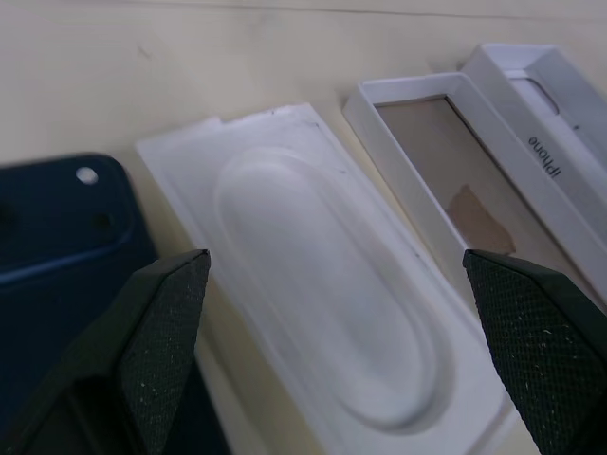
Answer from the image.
Prompt: Estimate the distance between the camera and the white box at (313,285). In inches, please.
Response: Approximately 6.4 inches.

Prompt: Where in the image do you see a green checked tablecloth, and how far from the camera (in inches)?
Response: No green checked tablecloth in view.

Prompt: Pixel (495,297) and pixel (591,143): distance, in inches?
Response: Approximately 11.5 inches.

